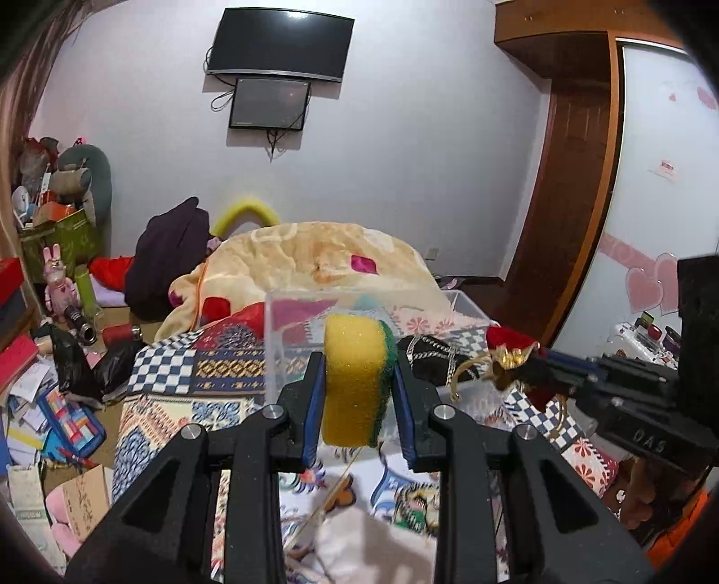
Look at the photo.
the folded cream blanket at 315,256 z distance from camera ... 80 cm
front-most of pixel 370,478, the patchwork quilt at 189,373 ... Pixel 370,478
